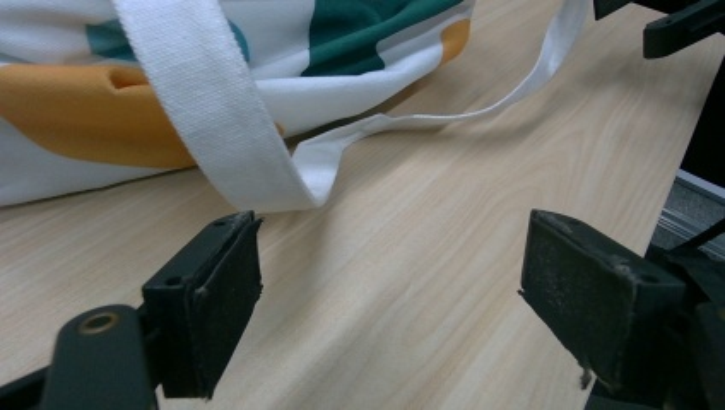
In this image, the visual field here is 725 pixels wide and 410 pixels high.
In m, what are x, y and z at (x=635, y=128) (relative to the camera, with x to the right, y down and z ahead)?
(0.198, -0.056, 0.268)

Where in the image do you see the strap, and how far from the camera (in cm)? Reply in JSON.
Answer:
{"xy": [212, 111], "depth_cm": 9.6}

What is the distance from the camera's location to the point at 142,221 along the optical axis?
0.568 ft

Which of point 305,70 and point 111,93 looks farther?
point 305,70

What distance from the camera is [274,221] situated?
7.15 inches

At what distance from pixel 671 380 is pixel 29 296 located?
7.92 inches

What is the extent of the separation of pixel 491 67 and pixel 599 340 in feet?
0.914

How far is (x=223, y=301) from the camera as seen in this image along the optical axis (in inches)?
3.01

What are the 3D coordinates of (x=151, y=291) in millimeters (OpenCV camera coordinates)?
(-37, 15, 64)

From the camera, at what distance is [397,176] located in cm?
21.0

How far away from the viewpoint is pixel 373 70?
0.194 meters

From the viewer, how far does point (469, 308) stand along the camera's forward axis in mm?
163

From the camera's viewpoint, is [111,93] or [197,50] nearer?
[197,50]

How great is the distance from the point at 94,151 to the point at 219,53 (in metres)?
0.107

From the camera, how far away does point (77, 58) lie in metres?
0.141

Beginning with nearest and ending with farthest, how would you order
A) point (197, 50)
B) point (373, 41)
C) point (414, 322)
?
1. point (197, 50)
2. point (414, 322)
3. point (373, 41)

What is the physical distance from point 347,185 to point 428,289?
71 mm

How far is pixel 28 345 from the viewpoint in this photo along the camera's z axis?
13.3 cm
